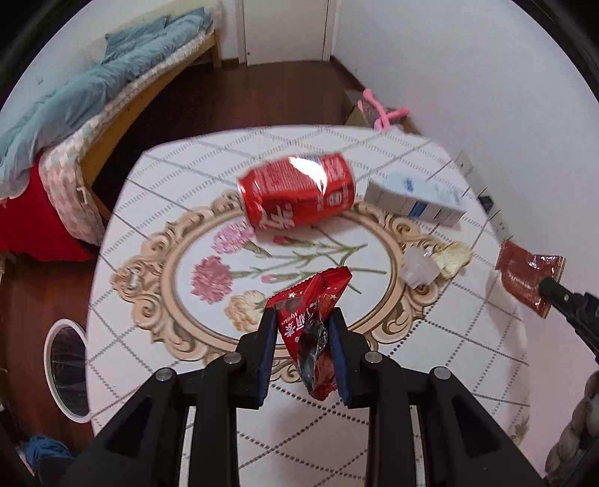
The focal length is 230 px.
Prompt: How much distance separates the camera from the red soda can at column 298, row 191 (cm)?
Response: 19.8 cm.

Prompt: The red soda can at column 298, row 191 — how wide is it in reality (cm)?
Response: 6.9 cm.

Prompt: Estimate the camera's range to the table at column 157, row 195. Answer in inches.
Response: 10.1 in.

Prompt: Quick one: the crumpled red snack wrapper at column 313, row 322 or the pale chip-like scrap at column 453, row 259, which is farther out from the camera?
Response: The pale chip-like scrap.

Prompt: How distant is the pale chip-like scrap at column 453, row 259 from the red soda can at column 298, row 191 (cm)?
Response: 19.0 cm.

